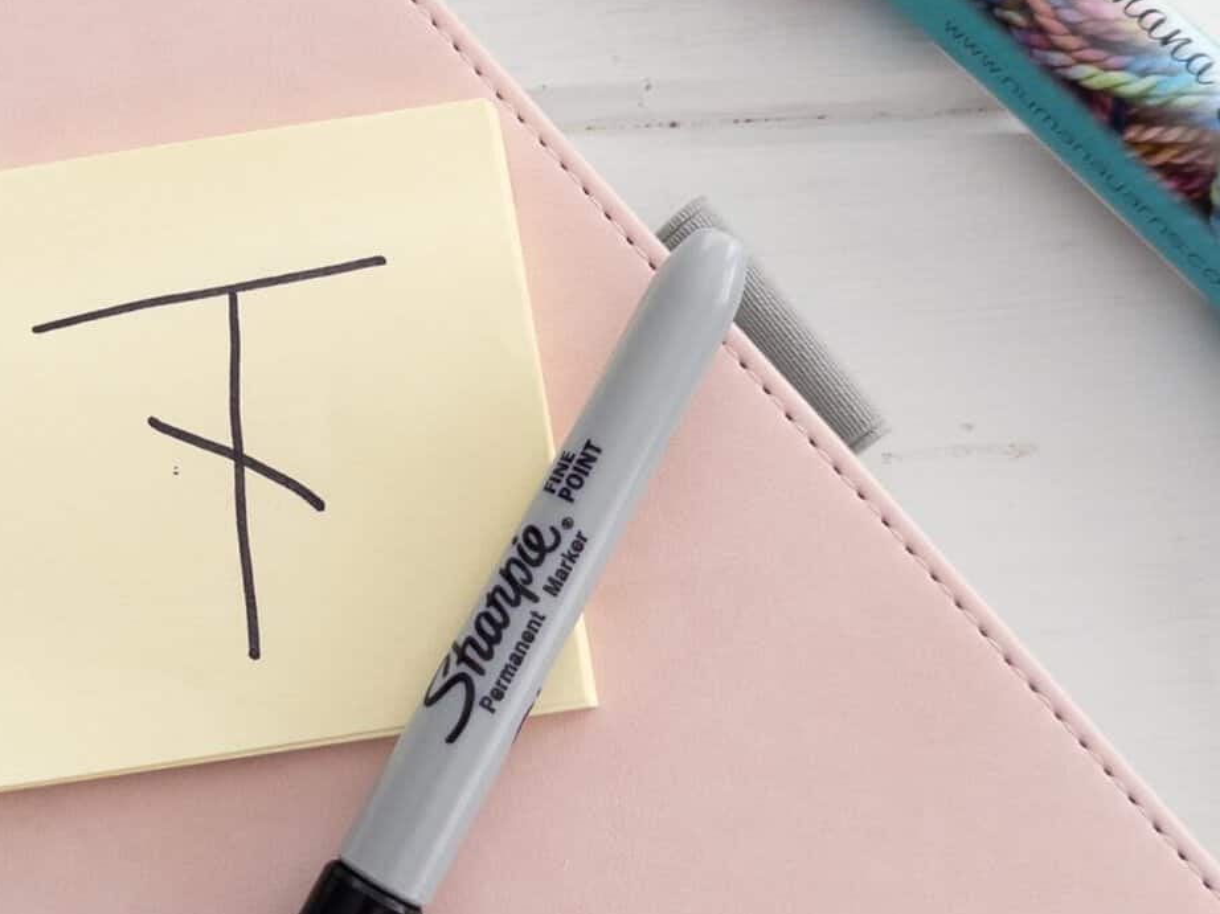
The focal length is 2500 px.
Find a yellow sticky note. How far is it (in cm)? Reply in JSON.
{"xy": [220, 439], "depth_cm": 30.0}
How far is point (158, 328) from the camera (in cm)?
30.5
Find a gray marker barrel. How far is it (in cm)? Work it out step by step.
Pixel: (545, 576)
Opposite edges: (379, 885), (727, 237)
Size in the image = sqrt((727 - 379)^2 + (885 - 237)^2) = 736 px
True size: about 8.5 cm
Depth = focal length * true size / size in the image = 2500 * 8.5 / 736 = 28.9 cm
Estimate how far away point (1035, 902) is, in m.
0.29
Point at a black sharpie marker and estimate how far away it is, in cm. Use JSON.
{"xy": [432, 790], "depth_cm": 28.3}
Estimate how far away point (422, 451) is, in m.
0.30
